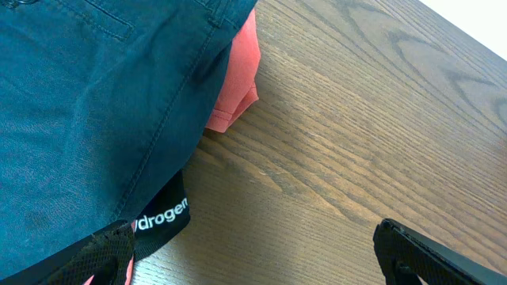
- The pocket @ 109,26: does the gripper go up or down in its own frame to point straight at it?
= up
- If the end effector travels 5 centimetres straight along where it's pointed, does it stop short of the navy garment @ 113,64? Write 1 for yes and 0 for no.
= 1
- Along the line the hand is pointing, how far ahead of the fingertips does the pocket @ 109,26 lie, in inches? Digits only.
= 5.2
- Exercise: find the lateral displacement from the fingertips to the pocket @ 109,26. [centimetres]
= left 10.5
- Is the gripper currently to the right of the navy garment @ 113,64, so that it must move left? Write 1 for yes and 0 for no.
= 1
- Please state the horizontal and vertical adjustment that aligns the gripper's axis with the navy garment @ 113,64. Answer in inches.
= left 3.8 and up 1.7
